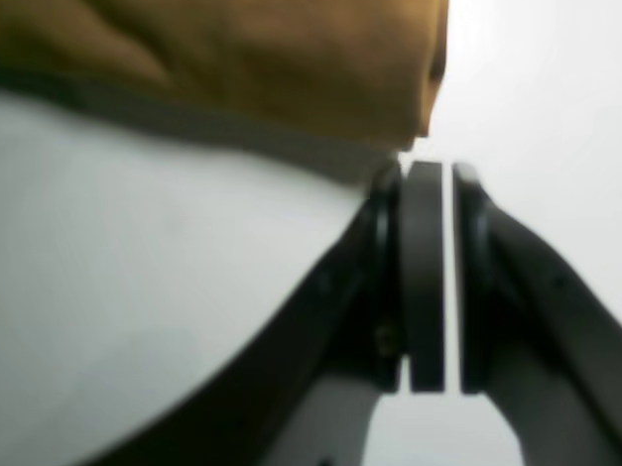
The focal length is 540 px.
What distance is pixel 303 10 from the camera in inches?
8.91

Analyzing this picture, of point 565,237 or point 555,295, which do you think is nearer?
point 555,295

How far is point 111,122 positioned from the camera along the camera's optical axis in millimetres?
264

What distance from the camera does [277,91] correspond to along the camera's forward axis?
23.9cm

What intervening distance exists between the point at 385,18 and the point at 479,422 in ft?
0.67

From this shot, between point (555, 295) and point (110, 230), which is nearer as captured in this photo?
point (555, 295)

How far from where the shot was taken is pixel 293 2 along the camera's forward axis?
0.23 m

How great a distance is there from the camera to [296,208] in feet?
0.88

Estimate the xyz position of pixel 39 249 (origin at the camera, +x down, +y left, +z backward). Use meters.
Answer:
(0.007, 0.113, -0.266)

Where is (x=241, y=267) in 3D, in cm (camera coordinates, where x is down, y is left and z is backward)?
(1.6, 3.0, -26.9)

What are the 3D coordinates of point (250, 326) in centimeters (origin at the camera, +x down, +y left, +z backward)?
(4.5, 2.6, -27.1)

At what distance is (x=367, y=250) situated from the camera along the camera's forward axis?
0.299 feet

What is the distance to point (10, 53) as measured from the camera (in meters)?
0.26

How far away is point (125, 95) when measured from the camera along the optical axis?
263 mm

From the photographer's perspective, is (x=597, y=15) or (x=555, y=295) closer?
(x=555, y=295)

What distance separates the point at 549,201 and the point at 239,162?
0.518 ft

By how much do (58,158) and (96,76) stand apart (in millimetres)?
40

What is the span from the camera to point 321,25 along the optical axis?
8.88 inches

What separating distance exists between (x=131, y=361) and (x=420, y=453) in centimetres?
14.7

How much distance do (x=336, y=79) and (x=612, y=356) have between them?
0.19m

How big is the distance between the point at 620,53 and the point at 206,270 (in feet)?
0.79
